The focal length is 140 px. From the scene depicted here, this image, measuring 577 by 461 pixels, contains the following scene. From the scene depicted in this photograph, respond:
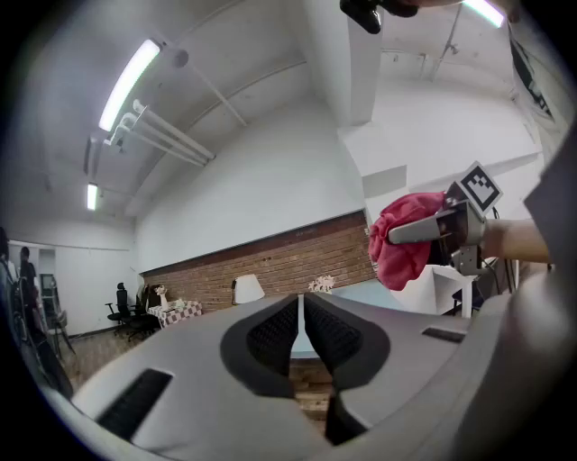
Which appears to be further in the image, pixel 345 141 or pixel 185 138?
pixel 185 138

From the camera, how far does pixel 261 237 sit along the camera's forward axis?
1364 mm

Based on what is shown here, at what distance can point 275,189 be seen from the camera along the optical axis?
138.7 cm

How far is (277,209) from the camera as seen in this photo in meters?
1.353

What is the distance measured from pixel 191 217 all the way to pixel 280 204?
140.1 centimetres

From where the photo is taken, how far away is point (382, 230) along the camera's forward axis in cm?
19.3

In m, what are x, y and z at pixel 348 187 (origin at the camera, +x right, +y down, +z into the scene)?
(0.500, -0.368, 1.206)

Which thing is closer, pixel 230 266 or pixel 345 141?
pixel 345 141

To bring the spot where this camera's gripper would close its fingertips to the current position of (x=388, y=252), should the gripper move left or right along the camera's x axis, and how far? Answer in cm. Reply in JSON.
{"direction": "right", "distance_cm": 13.4}

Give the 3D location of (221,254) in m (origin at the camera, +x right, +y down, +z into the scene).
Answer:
(-0.965, 0.363, 1.632)

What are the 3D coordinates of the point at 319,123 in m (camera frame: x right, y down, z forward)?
(0.286, -1.216, 1.365)

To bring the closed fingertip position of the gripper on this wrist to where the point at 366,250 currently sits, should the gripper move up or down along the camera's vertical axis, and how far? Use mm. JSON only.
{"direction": "down", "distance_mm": 181}

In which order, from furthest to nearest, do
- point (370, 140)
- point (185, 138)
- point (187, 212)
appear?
1. point (187, 212)
2. point (185, 138)
3. point (370, 140)

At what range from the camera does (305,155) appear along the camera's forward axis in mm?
1352

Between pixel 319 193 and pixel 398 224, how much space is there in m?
1.139

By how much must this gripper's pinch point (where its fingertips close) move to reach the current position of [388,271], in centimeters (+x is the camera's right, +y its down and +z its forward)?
(14.1, 1.9, 7.7)

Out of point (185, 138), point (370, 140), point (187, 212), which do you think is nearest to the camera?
point (370, 140)

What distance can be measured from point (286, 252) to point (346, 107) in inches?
59.76

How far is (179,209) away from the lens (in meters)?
1.805

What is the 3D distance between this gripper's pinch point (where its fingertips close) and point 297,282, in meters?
1.336

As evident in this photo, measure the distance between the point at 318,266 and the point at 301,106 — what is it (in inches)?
79.69

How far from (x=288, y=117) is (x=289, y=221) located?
1.377 meters

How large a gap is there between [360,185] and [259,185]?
102.9cm

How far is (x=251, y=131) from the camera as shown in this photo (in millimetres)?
1606

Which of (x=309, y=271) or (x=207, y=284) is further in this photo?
(x=207, y=284)

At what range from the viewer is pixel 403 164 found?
884mm

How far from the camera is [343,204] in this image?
47.26 inches
